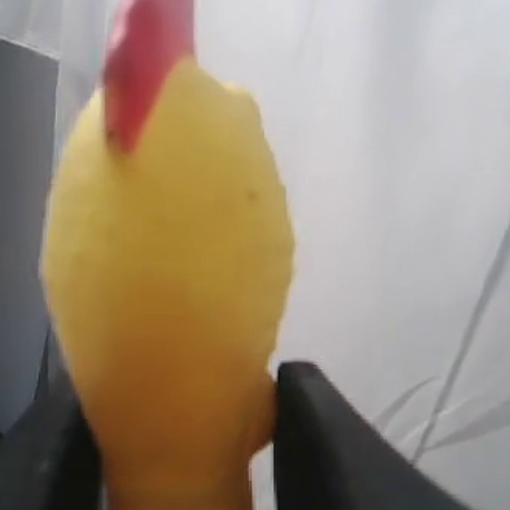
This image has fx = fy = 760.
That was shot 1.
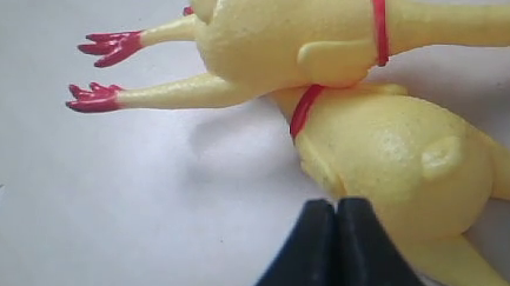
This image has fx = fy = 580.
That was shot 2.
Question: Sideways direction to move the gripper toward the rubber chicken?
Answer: right

